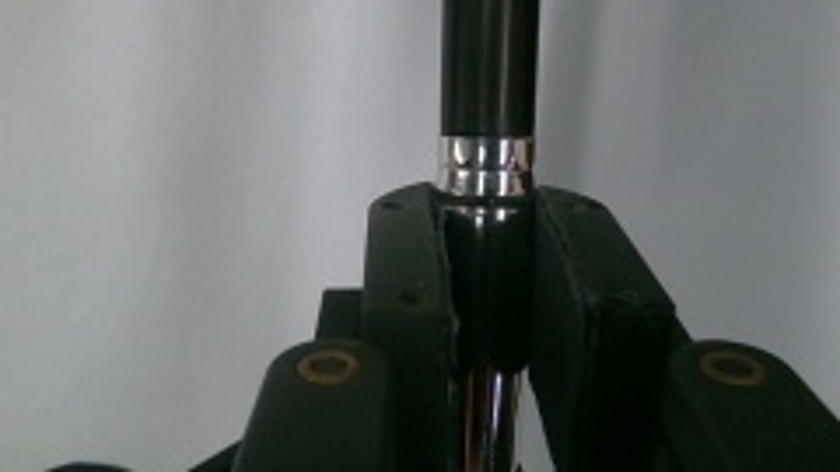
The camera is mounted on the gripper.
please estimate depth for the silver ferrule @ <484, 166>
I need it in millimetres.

85mm

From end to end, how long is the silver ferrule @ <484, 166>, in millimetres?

10mm

